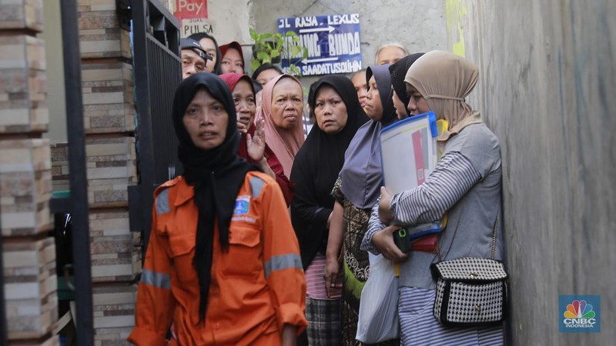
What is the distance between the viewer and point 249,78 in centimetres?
505

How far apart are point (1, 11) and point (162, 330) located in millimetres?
1395

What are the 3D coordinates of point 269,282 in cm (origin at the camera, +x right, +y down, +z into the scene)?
(-14, 40, 318)

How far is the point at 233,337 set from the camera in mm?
3078

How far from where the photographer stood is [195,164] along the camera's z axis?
329 centimetres

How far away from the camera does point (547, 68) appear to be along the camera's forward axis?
10.0 ft

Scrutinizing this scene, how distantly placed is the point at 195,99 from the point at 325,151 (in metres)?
2.16

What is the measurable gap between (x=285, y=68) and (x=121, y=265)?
7.45m

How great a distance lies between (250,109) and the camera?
16.0 ft

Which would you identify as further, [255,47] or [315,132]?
[255,47]

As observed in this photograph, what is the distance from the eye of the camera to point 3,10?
2.34 m

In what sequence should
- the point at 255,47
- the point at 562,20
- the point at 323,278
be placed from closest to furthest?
the point at 562,20
the point at 323,278
the point at 255,47

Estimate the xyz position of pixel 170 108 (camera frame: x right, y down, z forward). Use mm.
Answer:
(-636, -301, 4039)

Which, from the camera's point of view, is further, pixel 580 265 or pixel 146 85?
pixel 146 85

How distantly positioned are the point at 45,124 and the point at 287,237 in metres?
1.06

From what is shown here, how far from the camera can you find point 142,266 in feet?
11.8

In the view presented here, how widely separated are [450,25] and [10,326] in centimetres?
599

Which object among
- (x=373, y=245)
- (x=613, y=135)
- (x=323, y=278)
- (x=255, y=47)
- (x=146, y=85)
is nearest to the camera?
(x=613, y=135)

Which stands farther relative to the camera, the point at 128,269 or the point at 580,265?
the point at 128,269

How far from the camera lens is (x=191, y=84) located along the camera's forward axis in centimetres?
333

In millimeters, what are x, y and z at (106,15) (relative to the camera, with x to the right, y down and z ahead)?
(-782, -612, 3391)

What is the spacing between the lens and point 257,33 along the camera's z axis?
1073 cm

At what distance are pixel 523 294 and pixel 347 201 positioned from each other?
1477 mm
